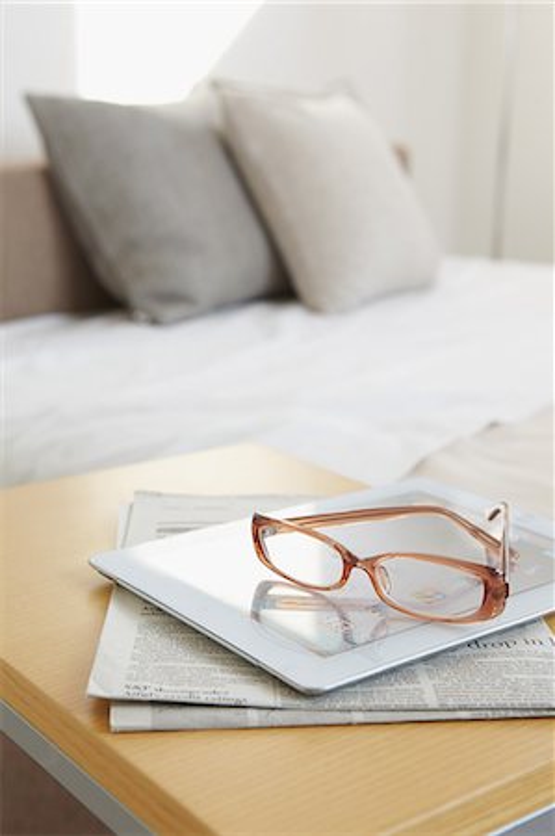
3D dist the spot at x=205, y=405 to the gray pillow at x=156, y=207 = 0.78 meters.
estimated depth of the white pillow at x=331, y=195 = 3.43 meters.
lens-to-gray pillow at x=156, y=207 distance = 3.24 meters.
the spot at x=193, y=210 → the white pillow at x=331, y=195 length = 0.29 meters.
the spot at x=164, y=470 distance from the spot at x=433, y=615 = 0.58 meters.
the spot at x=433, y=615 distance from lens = 1.51 meters.
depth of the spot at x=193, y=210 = 3.30 meters.
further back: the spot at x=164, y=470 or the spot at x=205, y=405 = The spot at x=205, y=405.
